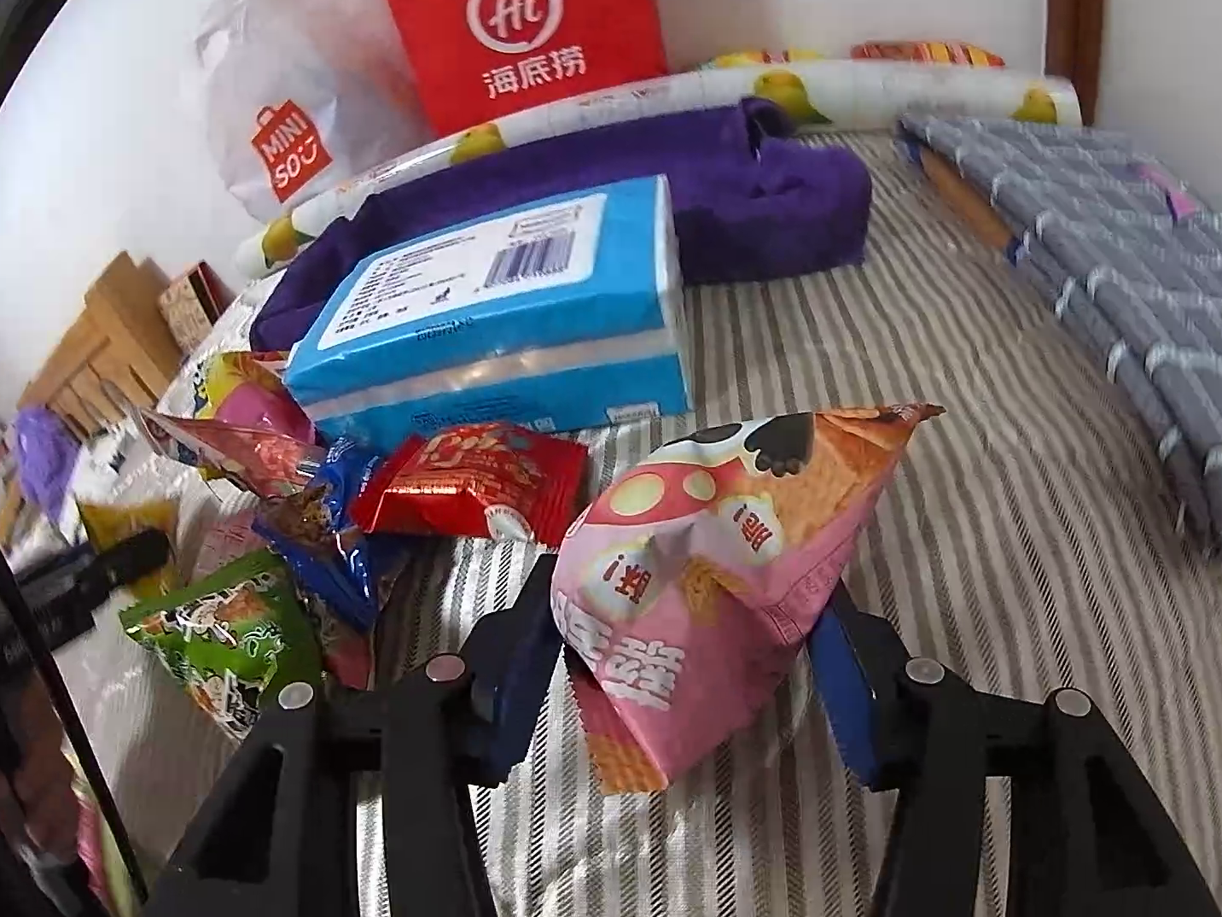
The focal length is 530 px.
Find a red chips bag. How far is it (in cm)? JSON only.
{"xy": [478, 478], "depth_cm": 14.3}
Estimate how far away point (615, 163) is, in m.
0.36
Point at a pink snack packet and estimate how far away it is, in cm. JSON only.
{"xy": [691, 582], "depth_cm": 8.6}
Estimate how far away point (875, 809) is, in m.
0.10
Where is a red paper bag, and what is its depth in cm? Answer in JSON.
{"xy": [520, 0], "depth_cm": 31.4}
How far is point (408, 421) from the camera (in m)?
0.18
